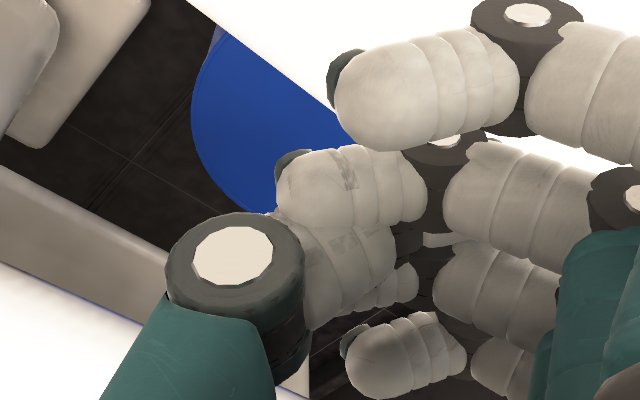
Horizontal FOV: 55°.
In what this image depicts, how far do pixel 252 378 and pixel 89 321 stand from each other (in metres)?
0.315

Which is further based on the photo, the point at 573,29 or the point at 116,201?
the point at 116,201

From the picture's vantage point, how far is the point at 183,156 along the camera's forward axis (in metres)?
1.338

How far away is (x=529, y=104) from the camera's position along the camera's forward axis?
0.087 m

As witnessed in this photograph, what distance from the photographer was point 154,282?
1282mm

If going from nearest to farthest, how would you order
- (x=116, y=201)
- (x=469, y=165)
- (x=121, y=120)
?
1. (x=469, y=165)
2. (x=121, y=120)
3. (x=116, y=201)

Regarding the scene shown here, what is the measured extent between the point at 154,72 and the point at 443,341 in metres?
1.156

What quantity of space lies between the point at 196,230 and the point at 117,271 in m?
1.226

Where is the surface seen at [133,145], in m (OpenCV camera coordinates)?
(-0.400, -0.117, 1.315)

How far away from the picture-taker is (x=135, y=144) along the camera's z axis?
1313mm

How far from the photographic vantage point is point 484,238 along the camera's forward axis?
0.104m

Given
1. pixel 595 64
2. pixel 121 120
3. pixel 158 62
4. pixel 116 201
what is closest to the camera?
pixel 595 64

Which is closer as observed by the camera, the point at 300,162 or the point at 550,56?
the point at 550,56

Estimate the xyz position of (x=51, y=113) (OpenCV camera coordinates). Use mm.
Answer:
(-518, -167, 1185)

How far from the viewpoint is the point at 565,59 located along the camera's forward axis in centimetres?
8.3

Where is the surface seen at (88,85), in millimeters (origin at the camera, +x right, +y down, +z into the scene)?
(-437, -216, 1158)

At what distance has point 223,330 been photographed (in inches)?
3.49

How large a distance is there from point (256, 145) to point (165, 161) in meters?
0.485

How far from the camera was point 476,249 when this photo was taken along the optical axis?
0.117 metres

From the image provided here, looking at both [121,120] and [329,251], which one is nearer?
[329,251]

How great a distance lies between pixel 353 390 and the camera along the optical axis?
70.63 inches

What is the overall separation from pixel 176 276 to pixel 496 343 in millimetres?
71
